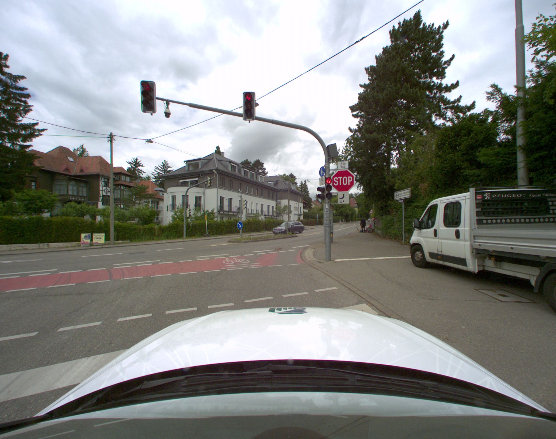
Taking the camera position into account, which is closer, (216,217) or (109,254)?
(109,254)

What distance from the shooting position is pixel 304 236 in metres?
21.6

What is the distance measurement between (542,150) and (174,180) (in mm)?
42640

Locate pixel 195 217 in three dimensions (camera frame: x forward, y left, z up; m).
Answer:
(33.37, 11.79, 0.23)

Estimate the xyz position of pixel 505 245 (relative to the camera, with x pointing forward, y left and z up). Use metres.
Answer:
(4.15, -4.24, -0.47)

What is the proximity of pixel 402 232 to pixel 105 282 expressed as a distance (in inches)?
591

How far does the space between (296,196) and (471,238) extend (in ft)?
200

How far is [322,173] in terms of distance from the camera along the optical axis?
9.28 meters

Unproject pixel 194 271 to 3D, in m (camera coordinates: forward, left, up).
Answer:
(7.18, 2.58, -1.60)

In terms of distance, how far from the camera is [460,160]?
852 centimetres

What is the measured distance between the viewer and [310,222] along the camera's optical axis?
5653 centimetres

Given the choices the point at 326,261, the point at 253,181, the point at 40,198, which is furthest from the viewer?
the point at 253,181

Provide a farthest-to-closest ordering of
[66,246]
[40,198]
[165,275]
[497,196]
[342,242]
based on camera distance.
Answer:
1. [40,198]
2. [66,246]
3. [342,242]
4. [165,275]
5. [497,196]

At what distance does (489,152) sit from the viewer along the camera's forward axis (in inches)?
292

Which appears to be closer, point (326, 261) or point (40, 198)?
point (326, 261)

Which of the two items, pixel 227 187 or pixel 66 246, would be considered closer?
pixel 66 246

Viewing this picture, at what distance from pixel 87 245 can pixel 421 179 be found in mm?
25856

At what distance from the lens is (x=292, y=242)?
54.3 feet

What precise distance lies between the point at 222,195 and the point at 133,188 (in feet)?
58.0

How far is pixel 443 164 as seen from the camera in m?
9.16

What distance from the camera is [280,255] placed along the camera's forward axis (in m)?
10.6

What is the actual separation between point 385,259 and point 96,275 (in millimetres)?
9686

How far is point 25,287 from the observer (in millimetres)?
5839
